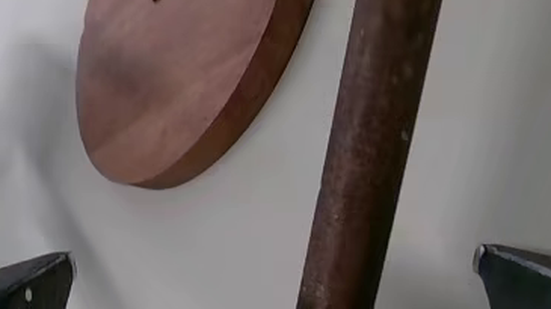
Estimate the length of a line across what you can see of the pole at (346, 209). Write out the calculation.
Real span: about 1.0 cm
Edge pixels: (317, 203), (393, 220)
Span in the image = sqrt((393 - 317)^2 + (220 - 203)^2) = 78 px
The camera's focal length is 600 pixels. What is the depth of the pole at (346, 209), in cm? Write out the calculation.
Depth = focal length * real span / span in the image = 600 * 1.0 / 78 = 7.7 cm
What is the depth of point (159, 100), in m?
0.18
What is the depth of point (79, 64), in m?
0.25
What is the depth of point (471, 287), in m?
0.10
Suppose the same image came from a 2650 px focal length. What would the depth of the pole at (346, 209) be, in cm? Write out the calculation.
Depth = focal length * real span / span in the image = 2650 * 1.0 / 78 = 34.0 cm
